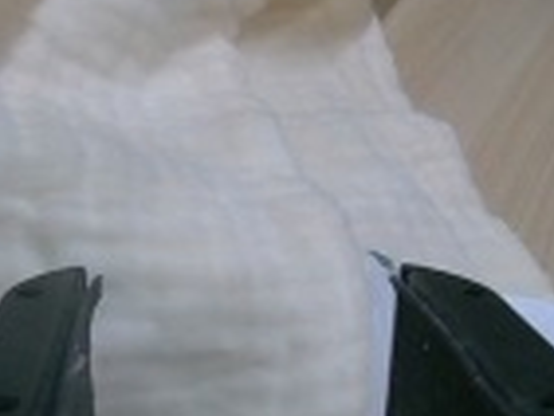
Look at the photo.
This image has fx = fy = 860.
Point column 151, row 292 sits 5.5 in from the camera.
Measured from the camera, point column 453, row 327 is 3.4 in away.
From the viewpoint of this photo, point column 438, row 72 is 9.1 in away.
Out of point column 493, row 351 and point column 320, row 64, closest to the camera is point column 493, row 351.
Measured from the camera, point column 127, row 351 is 5.0 in away.
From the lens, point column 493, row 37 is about 9.9 in away.
